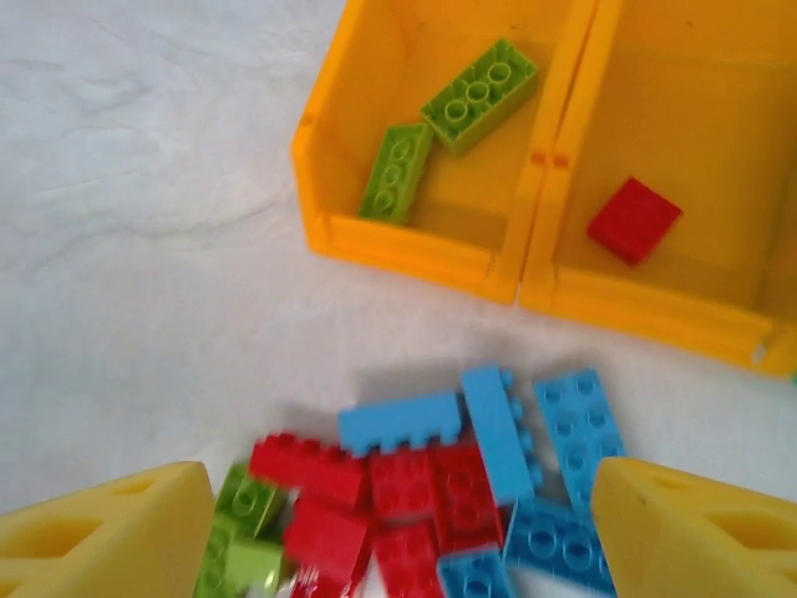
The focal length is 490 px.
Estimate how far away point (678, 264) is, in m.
0.254
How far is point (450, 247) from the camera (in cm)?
24.6
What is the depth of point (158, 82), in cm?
37.6
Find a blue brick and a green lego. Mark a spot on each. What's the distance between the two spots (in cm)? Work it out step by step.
Blue brick: pixel (504, 442), depth ≈ 23.3 cm
Green lego: pixel (499, 81), depth ≈ 28.3 cm
Gap in the image plane ≈ 19.6 cm
Depth gap = 28.3 − 23.3 = 5.0 cm
Distance = √(gap in the image plane² + depth gap²) = √(19.6² + 5.0²) = 20.2 cm
